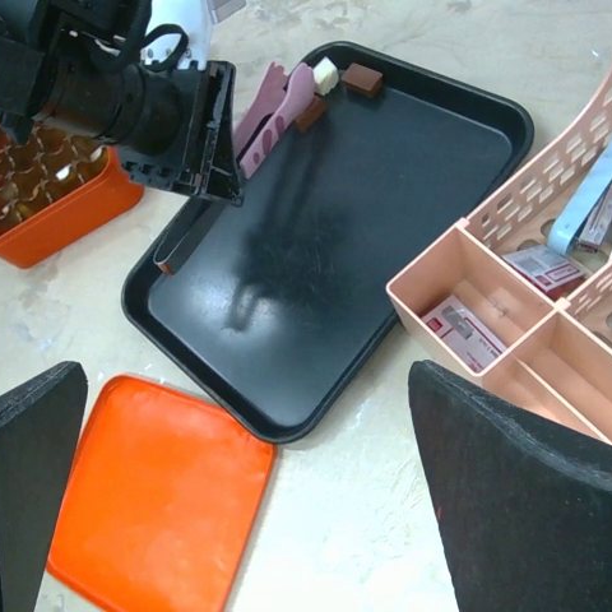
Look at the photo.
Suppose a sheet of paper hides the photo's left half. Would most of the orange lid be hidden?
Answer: Yes.
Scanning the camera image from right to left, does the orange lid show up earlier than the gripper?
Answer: No.
